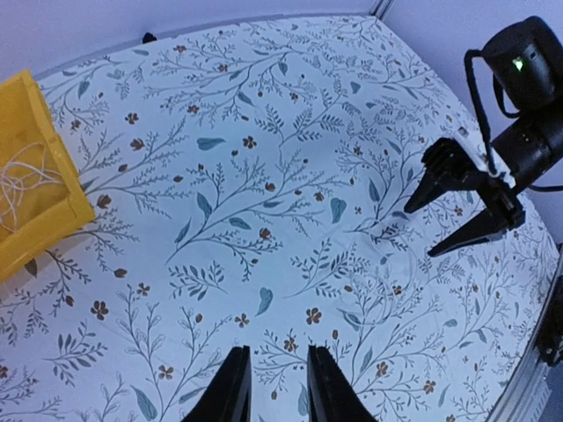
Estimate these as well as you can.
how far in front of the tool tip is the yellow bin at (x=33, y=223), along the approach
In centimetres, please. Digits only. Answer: 10.4
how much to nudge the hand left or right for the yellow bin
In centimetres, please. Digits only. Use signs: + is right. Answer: -20.4
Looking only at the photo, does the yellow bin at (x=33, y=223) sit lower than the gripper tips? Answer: no
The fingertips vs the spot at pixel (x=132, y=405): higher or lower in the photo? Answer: higher
